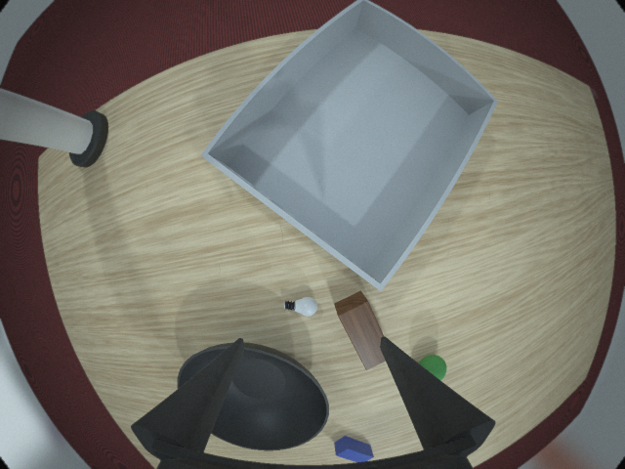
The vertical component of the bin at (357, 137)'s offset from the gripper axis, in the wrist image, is 17 centimeters up.
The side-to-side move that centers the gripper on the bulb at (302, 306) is 1 centimeter left.
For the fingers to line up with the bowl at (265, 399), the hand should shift 7 centimeters left.
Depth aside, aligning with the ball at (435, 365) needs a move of 16 centimeters right and 11 centimeters down.
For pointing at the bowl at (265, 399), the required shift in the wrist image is down.
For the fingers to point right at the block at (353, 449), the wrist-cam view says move down.
